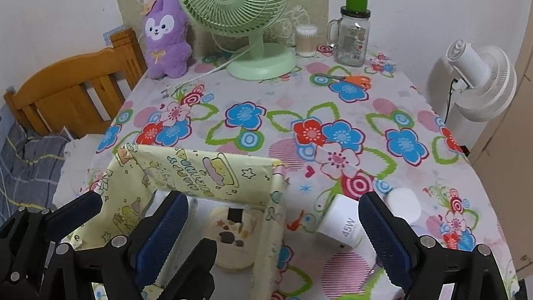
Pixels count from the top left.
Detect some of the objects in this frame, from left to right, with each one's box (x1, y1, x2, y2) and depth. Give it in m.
1. round beige coin purse: [204, 206, 264, 271], 0.234 m
2. cotton swab container: [295, 25, 319, 57], 0.532 m
3. white round lid: [296, 25, 318, 36], 0.523 m
4. orange scissors: [315, 74, 371, 90], 0.464 m
5. glass jar mug: [328, 6, 370, 67], 0.469 m
6. black round object: [341, 6, 371, 19], 0.427 m
7. white round lid: [385, 188, 421, 225], 0.242 m

